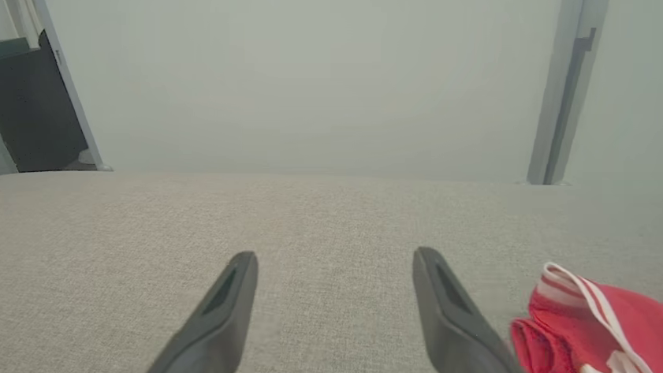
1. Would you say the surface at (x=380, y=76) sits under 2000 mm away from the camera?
Yes.
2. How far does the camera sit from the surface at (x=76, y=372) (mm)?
224 mm.
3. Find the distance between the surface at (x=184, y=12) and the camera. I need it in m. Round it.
0.74 m.
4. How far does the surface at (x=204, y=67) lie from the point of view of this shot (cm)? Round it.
78 cm.
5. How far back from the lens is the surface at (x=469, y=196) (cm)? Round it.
41 cm.
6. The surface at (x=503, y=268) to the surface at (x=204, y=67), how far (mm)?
682 mm.
